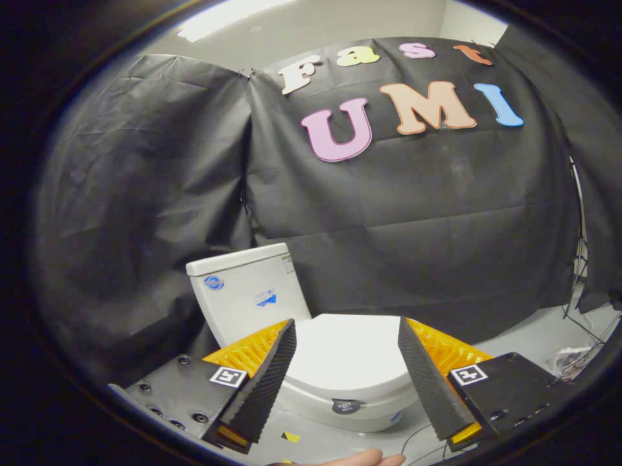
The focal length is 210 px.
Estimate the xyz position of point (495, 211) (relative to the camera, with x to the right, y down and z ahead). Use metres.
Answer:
(0.615, -0.096, 0.518)

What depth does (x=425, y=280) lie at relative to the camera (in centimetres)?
65.2

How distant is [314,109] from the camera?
782 mm

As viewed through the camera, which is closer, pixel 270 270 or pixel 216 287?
pixel 216 287

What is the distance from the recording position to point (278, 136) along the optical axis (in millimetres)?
888

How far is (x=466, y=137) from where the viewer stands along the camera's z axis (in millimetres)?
535

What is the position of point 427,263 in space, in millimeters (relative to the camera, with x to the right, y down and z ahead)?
(398, 118, 644)

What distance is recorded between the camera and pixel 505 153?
18.52 inches

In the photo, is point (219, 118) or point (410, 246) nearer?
point (410, 246)

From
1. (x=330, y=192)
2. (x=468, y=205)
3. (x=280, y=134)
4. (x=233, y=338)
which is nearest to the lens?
(x=233, y=338)

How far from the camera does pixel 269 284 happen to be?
0.61 meters

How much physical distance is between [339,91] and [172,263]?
1.01m

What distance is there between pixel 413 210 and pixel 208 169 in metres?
0.83

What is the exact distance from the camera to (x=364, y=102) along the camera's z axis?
0.68 m

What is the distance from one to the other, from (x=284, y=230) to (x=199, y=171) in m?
0.48

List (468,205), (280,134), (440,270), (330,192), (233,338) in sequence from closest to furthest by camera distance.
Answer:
(233,338) < (468,205) < (440,270) < (330,192) < (280,134)

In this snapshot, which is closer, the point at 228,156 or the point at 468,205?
the point at 468,205

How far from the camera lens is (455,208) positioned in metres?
0.59

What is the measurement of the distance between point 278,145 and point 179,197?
1.648 ft

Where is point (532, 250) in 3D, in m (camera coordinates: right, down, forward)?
(0.797, 0.065, 0.450)

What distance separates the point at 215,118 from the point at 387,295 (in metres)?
1.21

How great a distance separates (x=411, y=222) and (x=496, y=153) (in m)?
0.46

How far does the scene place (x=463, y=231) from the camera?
0.58 meters
